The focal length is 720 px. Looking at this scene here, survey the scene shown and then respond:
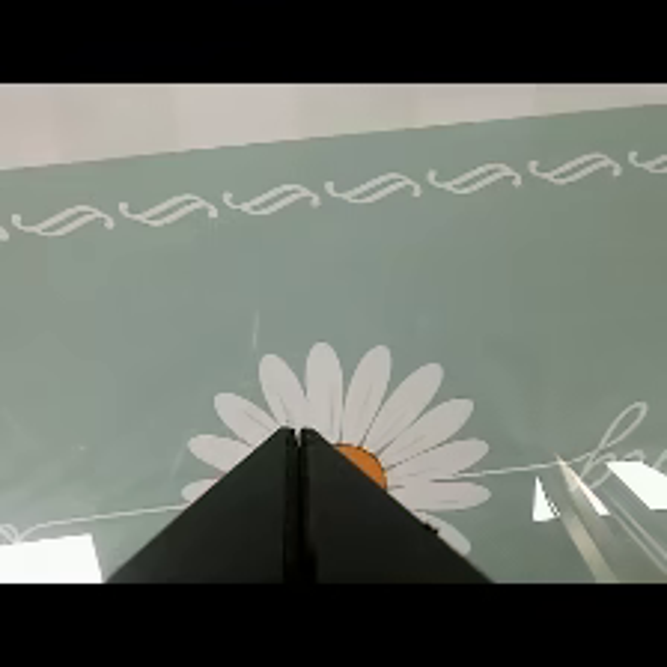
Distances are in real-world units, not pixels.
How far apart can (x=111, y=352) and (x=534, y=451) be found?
0.546 feet

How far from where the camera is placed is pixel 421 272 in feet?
0.840

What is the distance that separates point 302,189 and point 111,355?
90 millimetres

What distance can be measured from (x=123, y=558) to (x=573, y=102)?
0.236 m

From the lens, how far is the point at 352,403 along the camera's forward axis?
27.0 cm

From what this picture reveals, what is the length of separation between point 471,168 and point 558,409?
0.328 ft

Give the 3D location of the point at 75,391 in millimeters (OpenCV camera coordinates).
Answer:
(-85, 17, 261)

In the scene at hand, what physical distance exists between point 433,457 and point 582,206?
10.8cm

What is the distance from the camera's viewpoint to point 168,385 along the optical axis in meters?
0.263

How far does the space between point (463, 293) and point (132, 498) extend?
14.8 cm

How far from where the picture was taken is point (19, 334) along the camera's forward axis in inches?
9.95

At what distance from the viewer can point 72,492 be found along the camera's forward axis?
27.4 centimetres

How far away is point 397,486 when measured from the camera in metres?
0.283

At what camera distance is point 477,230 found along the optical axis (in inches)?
9.95

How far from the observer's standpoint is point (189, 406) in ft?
0.872

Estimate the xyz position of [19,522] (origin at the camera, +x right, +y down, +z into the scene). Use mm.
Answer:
(-112, 69, 276)

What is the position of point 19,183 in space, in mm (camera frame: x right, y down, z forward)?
(-96, -54, 236)

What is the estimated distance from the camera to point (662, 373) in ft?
0.903
